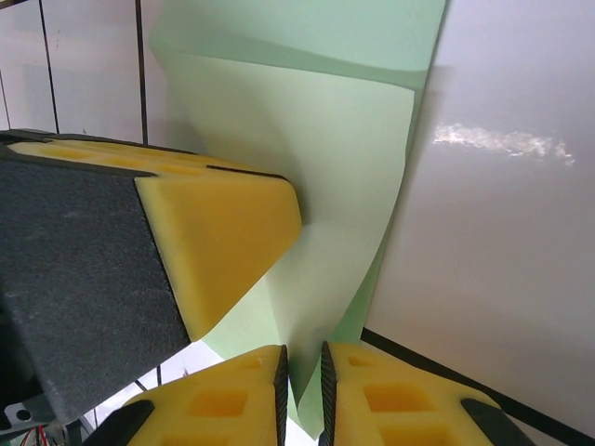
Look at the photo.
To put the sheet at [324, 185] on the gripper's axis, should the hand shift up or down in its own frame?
Up.
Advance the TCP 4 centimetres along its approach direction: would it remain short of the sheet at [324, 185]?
Nope.
